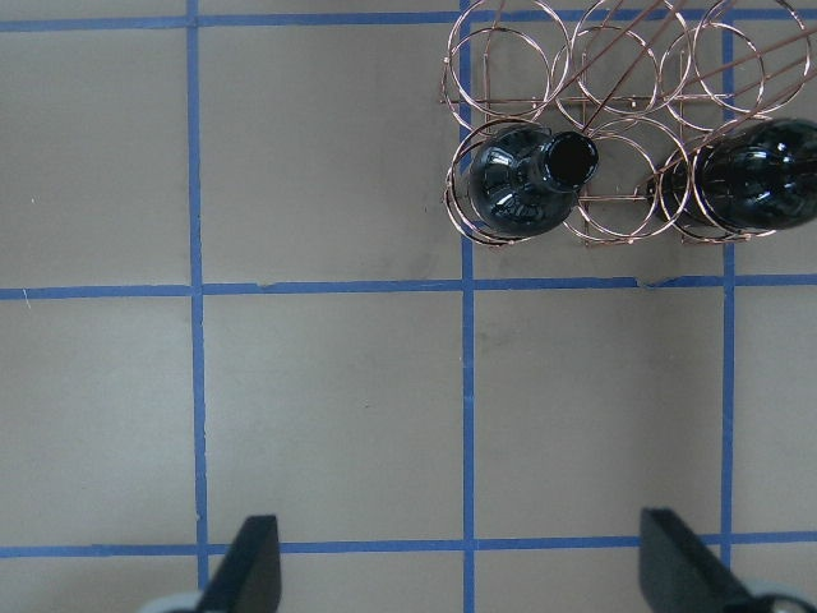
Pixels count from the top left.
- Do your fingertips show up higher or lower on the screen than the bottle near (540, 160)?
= lower
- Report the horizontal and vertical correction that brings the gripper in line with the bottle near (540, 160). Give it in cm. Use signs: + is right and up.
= (5.0, 11.3)
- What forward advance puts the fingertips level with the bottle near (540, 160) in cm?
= 13.7
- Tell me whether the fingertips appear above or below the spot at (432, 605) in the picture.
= above
